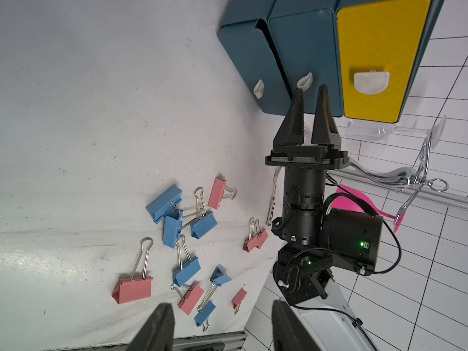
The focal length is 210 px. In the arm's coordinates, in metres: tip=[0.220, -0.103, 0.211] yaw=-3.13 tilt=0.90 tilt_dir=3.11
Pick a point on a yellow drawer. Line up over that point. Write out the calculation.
Yellow drawer: at (380, 28)
Where the gripper would land: (56, 182)
Error right in the image: about 0.248 m
Error up in the image: about 0.120 m
Image right, in the arm's axes = (cos(yaw), sin(yaw)) = (cos(-3.13), sin(-3.13)) = (-1.000, -0.012)
Image up, in the arm's axes = (-sin(yaw), cos(yaw)) = (0.012, -1.000)
Move = error right * image right + error up * image up = 0.248 * (-1.000, -0.012) + 0.120 * (0.012, -1.000) = (-0.247, -0.123) m
New position = tip + move = (0.220, -0.103) + (-0.247, -0.123) = (-0.027, -0.226) m
Length of the move = sqrt((-0.247)^2 + (-0.123)^2) = 0.276 m
Lined up already (within 0.02 m)? 0.276 >= 0.02, so no
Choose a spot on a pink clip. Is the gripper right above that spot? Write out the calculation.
Pink clip: at (195, 293)
Where the gripper would land: (56, 182)
Error right in the image: about 0.144 m
Error up in the image: about -0.282 m
Image right, in the arm's axes = (cos(yaw), sin(yaw)) = (cos(-3.13), sin(-3.13)) = (-1.000, -0.012)
Image up, in the arm's axes = (-sin(yaw), cos(yaw)) = (0.012, -1.000)
Move = error right * image right + error up * image up = 0.144 * (-1.000, -0.012) + (-0.282) * (0.012, -1.000) = (-0.147, 0.280) m
New position = tip + move = (0.220, -0.103) + (-0.147, 0.280) = (0.073, 0.177) m
Length of the move = sqrt((-0.147)^2 + 0.280^2) = 0.316 m
Lined up (within 0.02 m)? 0.316 >= 0.02, so no
